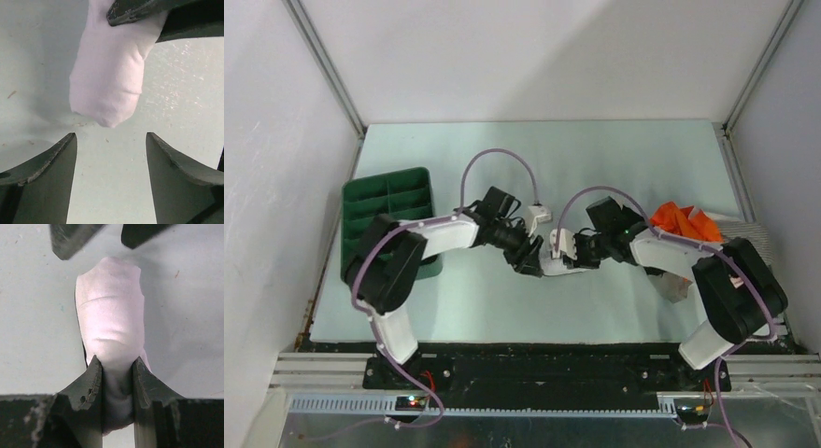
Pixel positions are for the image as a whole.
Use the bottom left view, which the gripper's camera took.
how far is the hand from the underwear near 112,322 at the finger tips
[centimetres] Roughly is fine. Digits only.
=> 4
